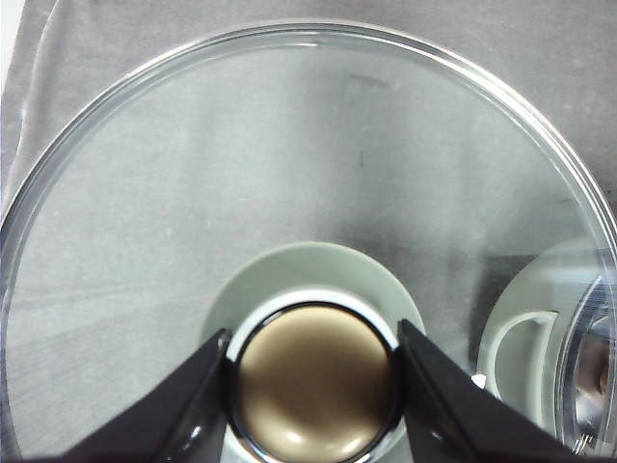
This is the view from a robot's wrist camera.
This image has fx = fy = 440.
the point at (x=56, y=309) depth estimate	40 centimeters
the point at (x=600, y=177) distance from lens	42 centimeters
the point at (x=172, y=340) to the point at (x=148, y=411) straight line	34 centimeters
